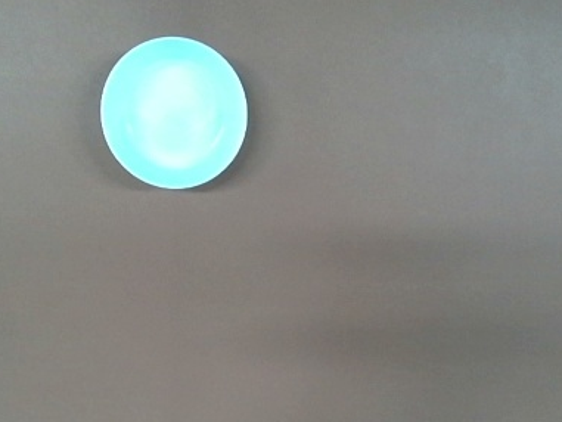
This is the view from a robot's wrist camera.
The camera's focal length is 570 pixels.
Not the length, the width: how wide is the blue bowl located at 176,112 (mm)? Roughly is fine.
124
